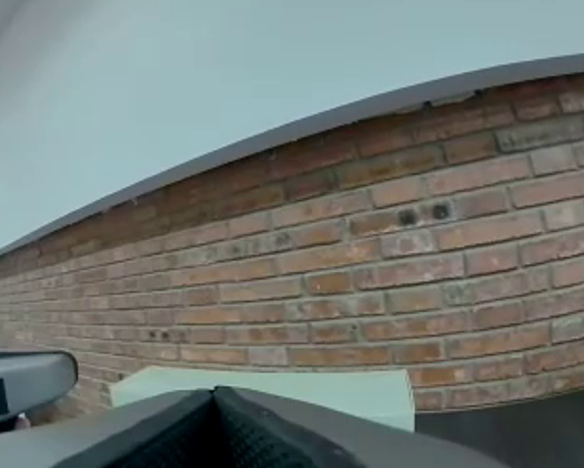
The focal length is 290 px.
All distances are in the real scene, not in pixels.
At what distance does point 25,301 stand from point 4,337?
1.901ft

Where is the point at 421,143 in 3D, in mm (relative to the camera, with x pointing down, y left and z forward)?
(-198, -291, 630)

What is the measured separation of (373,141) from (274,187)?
259 mm

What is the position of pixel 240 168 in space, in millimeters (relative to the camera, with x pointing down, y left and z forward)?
(-178, 134, 756)

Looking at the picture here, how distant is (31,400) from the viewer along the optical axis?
88 millimetres

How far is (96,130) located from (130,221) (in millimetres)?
332

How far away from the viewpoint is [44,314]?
107.2 centimetres

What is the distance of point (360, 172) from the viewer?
2.194ft

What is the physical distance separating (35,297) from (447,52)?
187.1cm

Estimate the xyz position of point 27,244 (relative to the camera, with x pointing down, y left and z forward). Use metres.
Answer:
(0.047, 1.402, 1.128)

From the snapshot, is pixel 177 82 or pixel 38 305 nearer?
pixel 177 82

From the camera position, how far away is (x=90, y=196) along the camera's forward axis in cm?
76.0

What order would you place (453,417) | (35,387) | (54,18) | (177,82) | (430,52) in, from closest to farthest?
(35,387) < (430,52) < (453,417) < (177,82) < (54,18)

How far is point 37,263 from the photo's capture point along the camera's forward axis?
1.09 meters

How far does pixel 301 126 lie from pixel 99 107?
67.6cm

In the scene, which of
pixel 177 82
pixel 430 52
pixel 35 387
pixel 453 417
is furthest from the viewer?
pixel 177 82

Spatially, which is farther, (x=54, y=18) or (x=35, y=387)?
(x=54, y=18)

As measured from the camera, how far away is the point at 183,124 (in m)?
0.65

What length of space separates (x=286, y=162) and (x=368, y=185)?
205 millimetres

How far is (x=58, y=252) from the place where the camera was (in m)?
1.02

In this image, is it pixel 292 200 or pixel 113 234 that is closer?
pixel 292 200

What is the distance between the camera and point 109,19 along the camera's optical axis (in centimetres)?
76.1

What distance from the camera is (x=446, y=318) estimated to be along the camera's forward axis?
23.95 inches
